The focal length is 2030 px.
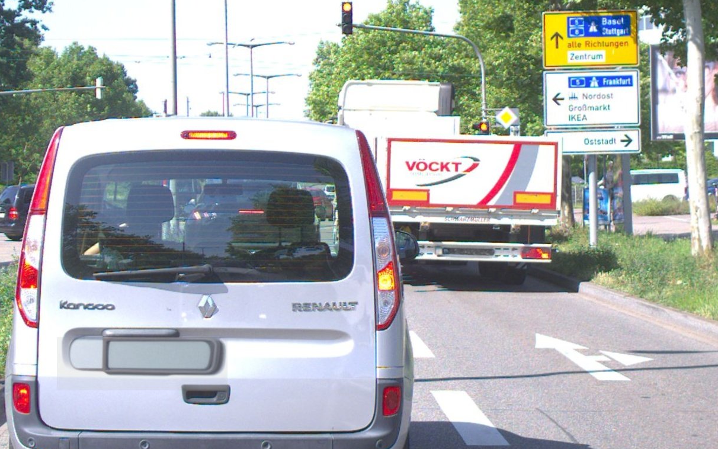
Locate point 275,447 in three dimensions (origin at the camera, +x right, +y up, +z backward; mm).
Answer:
(-330, -881, -8061)

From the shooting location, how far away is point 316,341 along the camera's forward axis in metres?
8.09

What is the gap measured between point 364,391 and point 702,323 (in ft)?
45.7

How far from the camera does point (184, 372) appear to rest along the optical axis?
8105 mm

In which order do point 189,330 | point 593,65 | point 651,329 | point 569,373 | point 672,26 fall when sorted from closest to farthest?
1. point 189,330
2. point 569,373
3. point 651,329
4. point 593,65
5. point 672,26

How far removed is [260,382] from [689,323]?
14836 millimetres

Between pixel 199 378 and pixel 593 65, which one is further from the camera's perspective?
pixel 593 65

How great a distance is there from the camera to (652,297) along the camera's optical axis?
25.5 m

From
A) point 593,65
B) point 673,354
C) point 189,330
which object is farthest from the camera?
point 593,65

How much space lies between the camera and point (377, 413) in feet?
26.5

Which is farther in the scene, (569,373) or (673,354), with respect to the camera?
(673,354)

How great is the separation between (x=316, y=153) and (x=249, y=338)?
79 centimetres

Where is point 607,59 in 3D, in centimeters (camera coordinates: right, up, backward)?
(510, 337, -4187)

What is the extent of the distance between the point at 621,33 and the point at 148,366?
34511mm

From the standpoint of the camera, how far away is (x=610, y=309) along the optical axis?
85.1 ft

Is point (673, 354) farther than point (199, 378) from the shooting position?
Yes

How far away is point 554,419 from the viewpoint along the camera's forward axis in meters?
13.6

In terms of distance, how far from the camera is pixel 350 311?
26.6 feet

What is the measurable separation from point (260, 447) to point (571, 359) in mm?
10381

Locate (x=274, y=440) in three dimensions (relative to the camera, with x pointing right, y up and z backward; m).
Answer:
(-0.34, -0.85, -8.06)

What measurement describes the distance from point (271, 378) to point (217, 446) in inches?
17.8

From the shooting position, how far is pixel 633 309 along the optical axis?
1016 inches

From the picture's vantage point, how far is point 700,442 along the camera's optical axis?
486 inches
